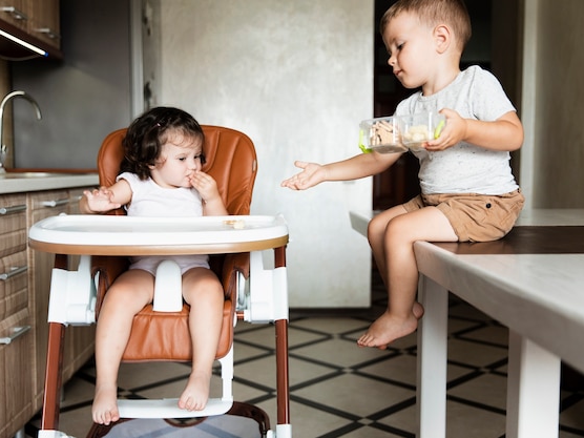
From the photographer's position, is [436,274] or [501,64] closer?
[436,274]

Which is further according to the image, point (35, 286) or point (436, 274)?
point (35, 286)

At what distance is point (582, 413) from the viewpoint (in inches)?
95.6

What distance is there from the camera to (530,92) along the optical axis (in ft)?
12.7

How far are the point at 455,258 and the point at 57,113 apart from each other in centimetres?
285

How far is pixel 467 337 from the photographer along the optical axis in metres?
3.51

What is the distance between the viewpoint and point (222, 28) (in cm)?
389

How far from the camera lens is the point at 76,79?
11.1ft

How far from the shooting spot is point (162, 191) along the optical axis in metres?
1.95

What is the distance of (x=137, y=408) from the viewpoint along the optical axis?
163 centimetres

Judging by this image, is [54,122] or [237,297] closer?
[237,297]

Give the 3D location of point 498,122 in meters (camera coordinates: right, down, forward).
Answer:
(0.39, -0.18, 1.27)

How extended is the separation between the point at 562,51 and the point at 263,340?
215 cm

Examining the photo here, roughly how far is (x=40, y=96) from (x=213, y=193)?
6.39ft

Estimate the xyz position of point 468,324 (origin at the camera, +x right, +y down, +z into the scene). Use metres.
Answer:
(1.02, 0.60, 3.82)

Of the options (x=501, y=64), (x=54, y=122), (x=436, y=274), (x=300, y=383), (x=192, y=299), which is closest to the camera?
(x=436, y=274)

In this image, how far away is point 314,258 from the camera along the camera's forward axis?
4.00 metres

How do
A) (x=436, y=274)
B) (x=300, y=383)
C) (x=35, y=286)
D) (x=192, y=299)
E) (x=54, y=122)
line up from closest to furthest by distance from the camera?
(x=436, y=274) → (x=192, y=299) → (x=35, y=286) → (x=300, y=383) → (x=54, y=122)

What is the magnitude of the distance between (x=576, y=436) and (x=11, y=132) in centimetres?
289

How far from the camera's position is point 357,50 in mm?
3904

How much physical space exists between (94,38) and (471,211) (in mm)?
2636

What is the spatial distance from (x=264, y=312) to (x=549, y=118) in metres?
2.53

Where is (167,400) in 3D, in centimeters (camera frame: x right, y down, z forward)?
(-32, 47, 172)
